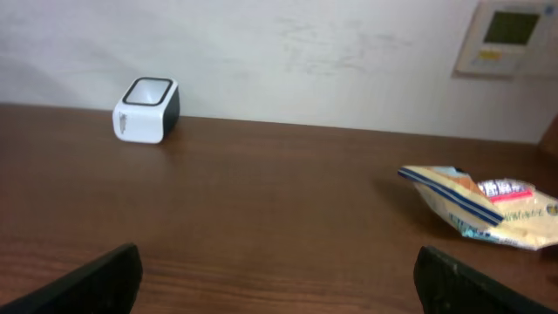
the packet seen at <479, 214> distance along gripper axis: 6.6 in.
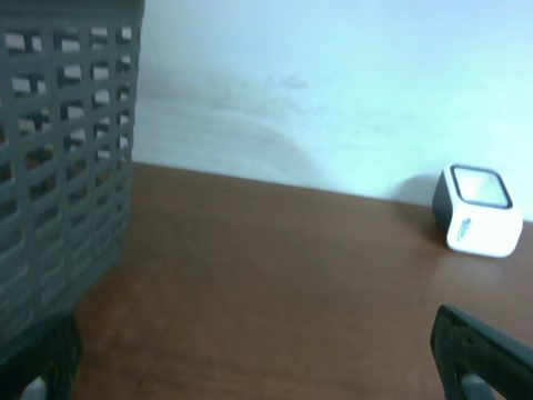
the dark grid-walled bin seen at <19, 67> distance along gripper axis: 5.7 in.
